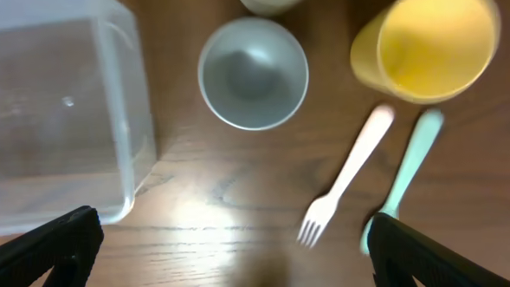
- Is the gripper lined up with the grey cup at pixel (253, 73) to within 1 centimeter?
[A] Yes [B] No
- B
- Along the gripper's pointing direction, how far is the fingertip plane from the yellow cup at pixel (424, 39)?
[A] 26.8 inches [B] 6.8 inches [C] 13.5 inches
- B
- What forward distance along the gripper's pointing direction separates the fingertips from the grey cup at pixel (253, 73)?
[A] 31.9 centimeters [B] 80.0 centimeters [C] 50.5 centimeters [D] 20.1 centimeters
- D
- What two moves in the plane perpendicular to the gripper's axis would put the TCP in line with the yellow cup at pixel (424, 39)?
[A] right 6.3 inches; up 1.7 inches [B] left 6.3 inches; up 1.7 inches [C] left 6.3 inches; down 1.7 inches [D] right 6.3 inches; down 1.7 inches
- A
